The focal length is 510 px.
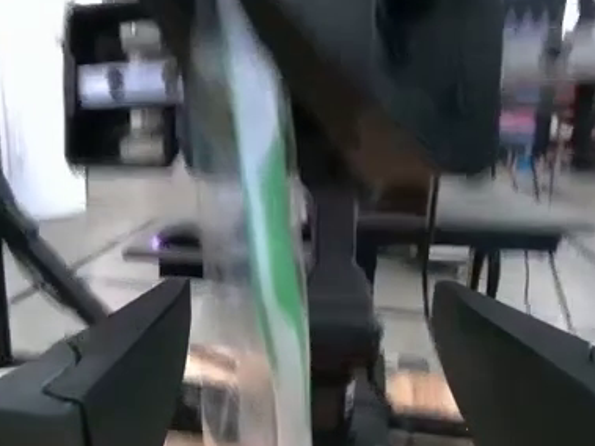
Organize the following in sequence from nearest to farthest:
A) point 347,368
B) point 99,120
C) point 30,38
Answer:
point 99,120
point 347,368
point 30,38

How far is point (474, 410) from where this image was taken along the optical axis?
0.091 metres

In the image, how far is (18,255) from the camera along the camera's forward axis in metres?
0.491

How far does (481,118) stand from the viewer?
0.372 feet

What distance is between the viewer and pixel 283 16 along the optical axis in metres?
0.072

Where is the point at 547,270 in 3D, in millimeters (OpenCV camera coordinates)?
(1711, 327, 3627)

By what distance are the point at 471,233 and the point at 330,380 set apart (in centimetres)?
46.6

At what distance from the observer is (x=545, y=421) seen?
7.3cm

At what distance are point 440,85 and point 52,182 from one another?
4.447 m

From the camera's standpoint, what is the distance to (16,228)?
48.6 centimetres

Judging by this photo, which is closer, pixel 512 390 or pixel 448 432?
pixel 512 390

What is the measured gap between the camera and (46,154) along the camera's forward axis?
13.084 feet

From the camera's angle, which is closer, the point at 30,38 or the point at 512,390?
the point at 512,390

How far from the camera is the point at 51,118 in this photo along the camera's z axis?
3.962 meters

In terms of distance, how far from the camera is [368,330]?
0.450 m

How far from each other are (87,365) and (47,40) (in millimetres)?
4469

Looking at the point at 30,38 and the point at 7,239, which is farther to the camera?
the point at 30,38

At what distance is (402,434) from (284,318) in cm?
48.8

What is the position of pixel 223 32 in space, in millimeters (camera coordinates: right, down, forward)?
(-11, -27, 72)

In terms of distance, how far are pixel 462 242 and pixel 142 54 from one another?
2.524 ft

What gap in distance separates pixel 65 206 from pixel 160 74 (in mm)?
4494

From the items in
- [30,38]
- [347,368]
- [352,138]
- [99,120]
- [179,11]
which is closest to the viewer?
[179,11]

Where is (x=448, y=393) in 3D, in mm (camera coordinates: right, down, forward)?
(171, 195, 599)
